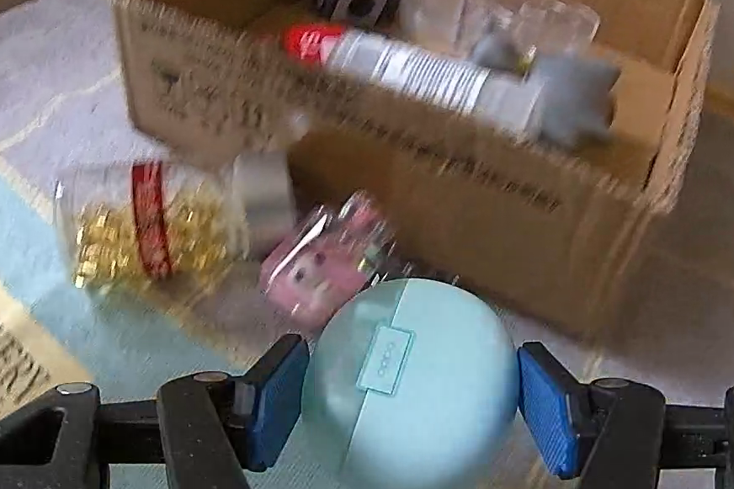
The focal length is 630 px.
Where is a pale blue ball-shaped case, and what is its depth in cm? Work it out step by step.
Pixel: (414, 374)
Endpoints: (314, 352), (508, 428)
Apparent size = sqrt((508 - 314)**2 + (428 - 352)**2) = 208 px
Physical size ~ 4.4 cm
Depth = focal length * physical size / apparent size = 630 * 4.4 / 208 = 13.3 cm
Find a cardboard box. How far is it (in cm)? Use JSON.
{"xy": [545, 231], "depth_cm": 21.7}
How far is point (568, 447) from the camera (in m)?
0.095
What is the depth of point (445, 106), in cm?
20.8
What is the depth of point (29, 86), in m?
0.317
